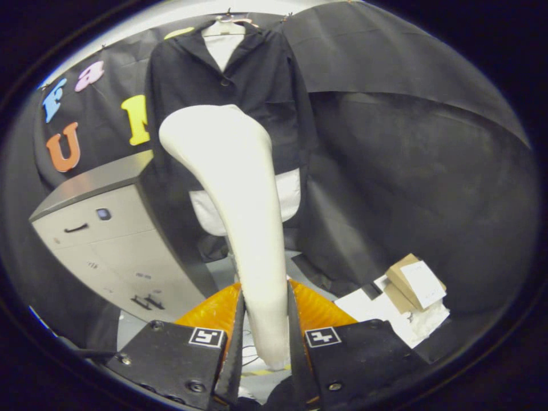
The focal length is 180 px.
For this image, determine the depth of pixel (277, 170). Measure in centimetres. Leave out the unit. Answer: 50.6
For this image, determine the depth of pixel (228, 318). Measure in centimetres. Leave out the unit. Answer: 8.1
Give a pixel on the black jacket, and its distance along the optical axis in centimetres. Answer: (242, 85), 36.8 cm
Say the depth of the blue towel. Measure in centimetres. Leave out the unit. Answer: No blue towel in this image
